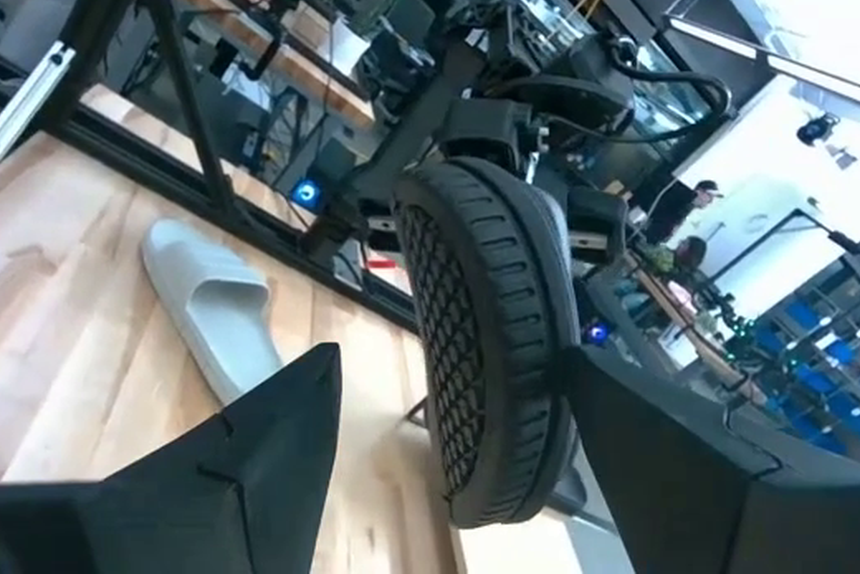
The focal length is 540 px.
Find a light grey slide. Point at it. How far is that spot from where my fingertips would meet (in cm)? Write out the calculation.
Where the fingertips would meet: pixel (470, 363), depth ≈ 10.9 cm
Light grey slide: pixel (214, 293), depth ≈ 55.1 cm
Forward = object depth - fingertip depth = 55.1 - 10.9 = 44.2 cm
Right of the fingertips ≈ -21.9 cm
Down from the fingertips ≈ 0.4 cm
Distance = sqrt(forward^2 + right^2 + down^2) = sqrt(44.2^2 + (-21.9)^2 + 0.4^2) = 49.3 cm
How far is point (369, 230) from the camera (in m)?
0.398
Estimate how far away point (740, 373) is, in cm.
323.9
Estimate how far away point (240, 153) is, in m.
2.198
